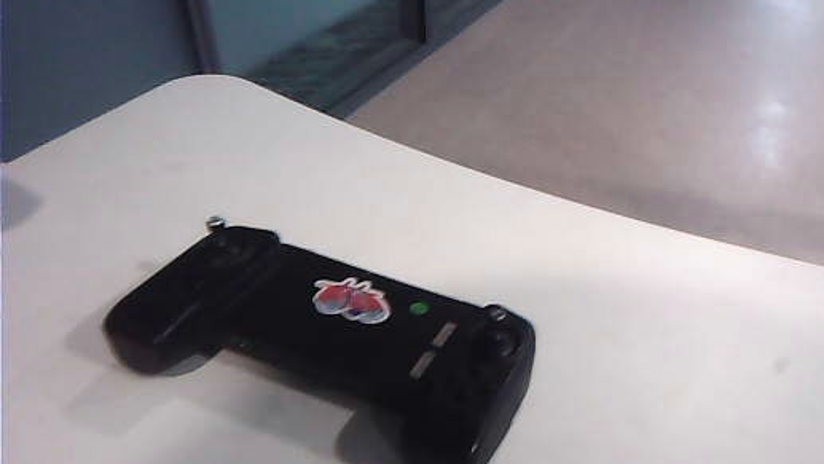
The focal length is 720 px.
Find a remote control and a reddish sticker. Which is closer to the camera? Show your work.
Remote control: at (440, 359), depth: about 37.5 cm
Reddish sticker: at (353, 298), depth: about 41.7 cm
Comparison: 37.5 < 41.7
Closer to the camera: remote control
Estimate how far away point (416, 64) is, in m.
2.347
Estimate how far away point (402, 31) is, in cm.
225.7
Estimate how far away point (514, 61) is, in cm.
243.0
